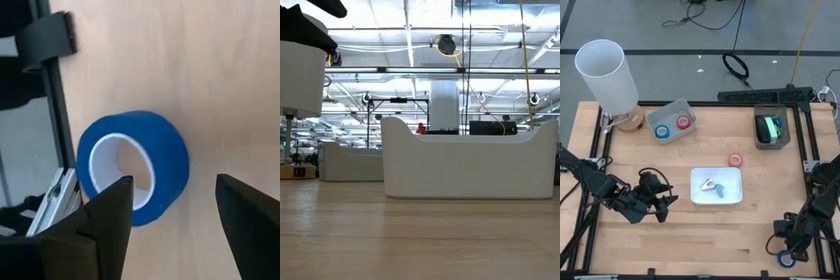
How far laterally do the gripper fingers have to travel to be aligned with the black frame rail @ (x=51, y=117), in cm? A rough figure will do. left 8 cm
how far do the fingers have to go forward to get to the blue tape roll @ (x=134, y=167)
(Unit: cm) A rough figure will do. 5 cm
Which way is the blue tape roll @ (x=134, y=167), left or right of the gripper jaws? left
How far is the black frame rail @ (x=51, y=117) in front of your fingers, counting only the gripper's forward direction, in cm? A rough figure will do. 9 cm
